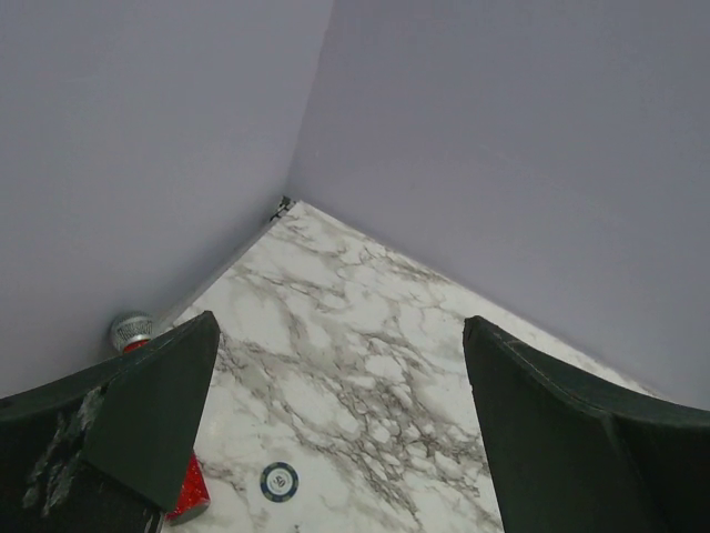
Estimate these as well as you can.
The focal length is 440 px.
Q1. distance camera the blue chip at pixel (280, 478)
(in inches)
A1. In camera coordinates, the blue chip at pixel (280, 478) has a depth of 17.8 in.

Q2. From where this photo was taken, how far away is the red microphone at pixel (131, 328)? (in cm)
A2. From the lens, the red microphone at pixel (131, 328) is about 47.0 cm away.

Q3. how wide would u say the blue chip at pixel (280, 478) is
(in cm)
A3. The real width of the blue chip at pixel (280, 478) is roughly 3.9 cm.

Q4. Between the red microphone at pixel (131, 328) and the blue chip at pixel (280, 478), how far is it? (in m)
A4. Measured in 3D, the distance from the blue chip at pixel (280, 478) to the red microphone at pixel (131, 328) is 0.227 m.

